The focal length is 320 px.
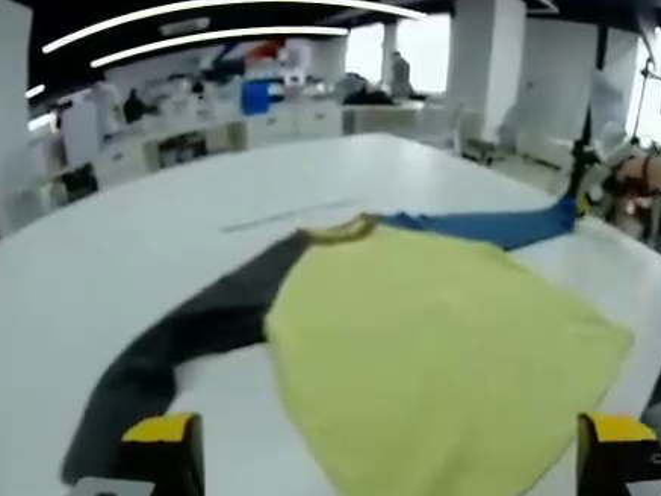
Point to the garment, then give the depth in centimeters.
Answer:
(436, 366), 25.9 centimeters

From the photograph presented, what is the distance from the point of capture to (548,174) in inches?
135.24

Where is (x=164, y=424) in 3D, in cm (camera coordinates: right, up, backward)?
(-6.0, -5.7, -8.8)

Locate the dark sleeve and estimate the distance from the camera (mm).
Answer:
(180, 351), 289 mm

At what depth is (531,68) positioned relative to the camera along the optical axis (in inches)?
141.50

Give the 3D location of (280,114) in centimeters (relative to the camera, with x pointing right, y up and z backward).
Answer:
(-40.1, 100.0, -225.2)

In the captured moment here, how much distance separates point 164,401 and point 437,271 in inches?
13.44

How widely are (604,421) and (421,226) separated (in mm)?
445

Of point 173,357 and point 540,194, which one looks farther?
point 540,194

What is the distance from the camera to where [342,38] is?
575.1cm

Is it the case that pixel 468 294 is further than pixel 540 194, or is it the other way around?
pixel 540 194

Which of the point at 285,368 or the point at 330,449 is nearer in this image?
the point at 330,449

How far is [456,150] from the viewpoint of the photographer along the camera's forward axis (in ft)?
8.229

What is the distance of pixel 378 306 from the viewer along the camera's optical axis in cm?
33.6

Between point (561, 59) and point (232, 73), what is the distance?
5607 millimetres

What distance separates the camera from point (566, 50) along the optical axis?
9.820ft

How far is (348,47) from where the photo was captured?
587.8 centimetres

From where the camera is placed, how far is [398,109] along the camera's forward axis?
2.640 m

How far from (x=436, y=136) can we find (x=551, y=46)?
3.103 m
